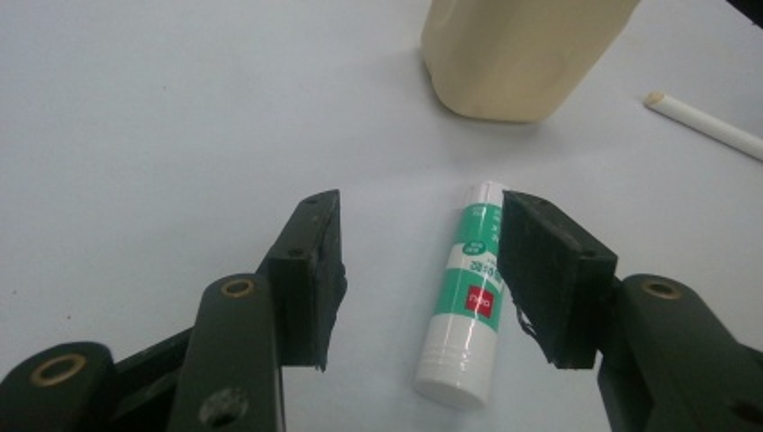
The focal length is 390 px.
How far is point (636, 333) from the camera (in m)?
0.061
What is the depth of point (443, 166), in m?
0.215
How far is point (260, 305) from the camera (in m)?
0.066
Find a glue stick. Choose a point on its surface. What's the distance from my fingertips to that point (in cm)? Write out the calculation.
Where the fingertips would meet: pixel (416, 223), depth ≈ 11.2 cm
Glue stick: pixel (454, 371), depth ≈ 13.3 cm
Ahead = object depth − fingertip depth = 13.3 − 11.2 = 2.1 cm
Right of the fingertips ≈ 1.5 cm
Down from the fingertips ≈ 5.1 cm
Total distance = √(ahead² + right² + down²) = √(2.1² + 1.5² + 5.1²) = 5.7 cm
